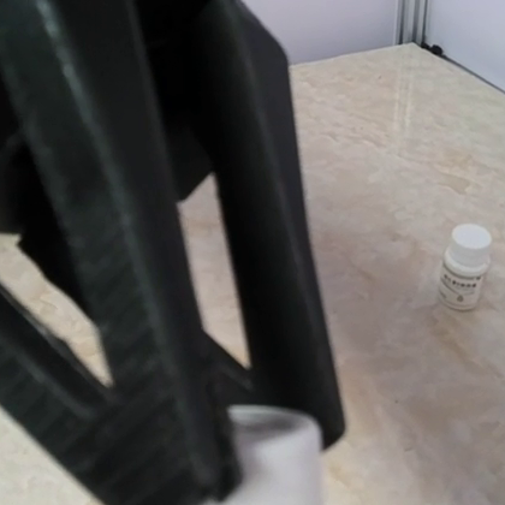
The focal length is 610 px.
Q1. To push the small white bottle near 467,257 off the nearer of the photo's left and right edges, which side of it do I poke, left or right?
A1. left

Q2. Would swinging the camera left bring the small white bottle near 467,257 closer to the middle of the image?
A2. no

